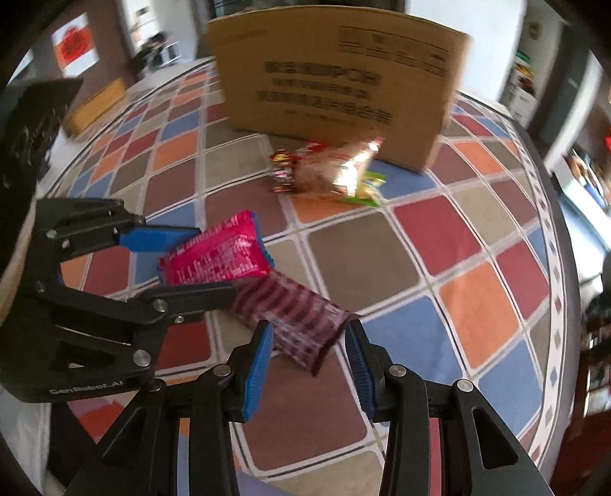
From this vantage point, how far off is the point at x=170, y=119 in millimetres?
About 297 millimeters.
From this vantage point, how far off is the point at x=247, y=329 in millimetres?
About 142 millimeters.
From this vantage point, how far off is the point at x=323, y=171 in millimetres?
About 150 millimeters.
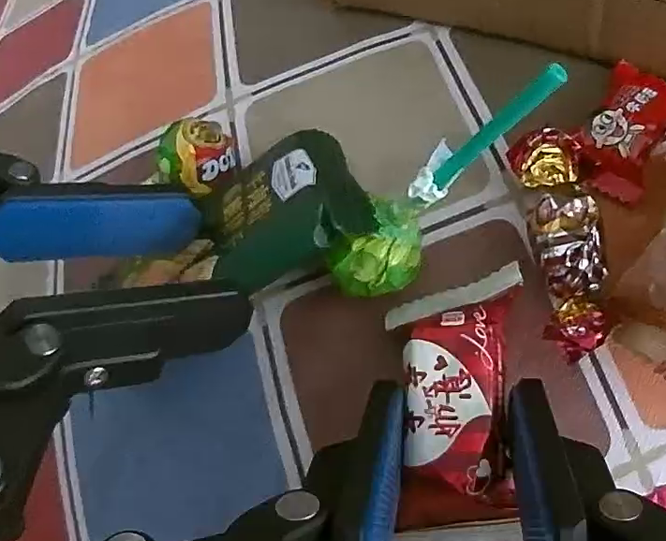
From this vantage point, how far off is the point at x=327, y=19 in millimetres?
About 199 millimeters.
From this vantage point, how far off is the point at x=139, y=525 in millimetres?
About 140 millimeters.
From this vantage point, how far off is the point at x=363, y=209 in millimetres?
About 130 millimeters.
